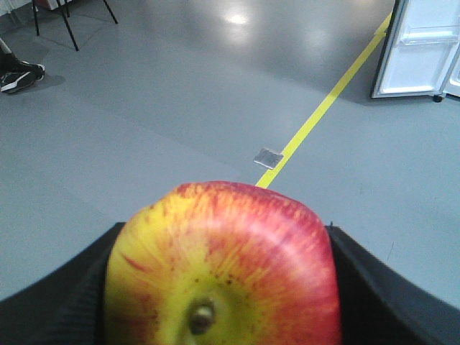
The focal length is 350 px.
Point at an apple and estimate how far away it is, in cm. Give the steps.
Position in the image: (226, 262)
Opposite edges: (108, 263), (333, 263)
Span in pixels = 333 − 108 = 225 px
Physical span ≈ 6.1 cm
Distance from the camera = focal length × physical span / span in pixels = 350 × 6.1 / 225 = 9.5 cm
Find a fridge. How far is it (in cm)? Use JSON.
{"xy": [419, 64], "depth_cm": 182.3}
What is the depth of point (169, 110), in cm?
211.1
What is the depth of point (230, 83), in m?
2.26
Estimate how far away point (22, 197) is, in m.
1.71
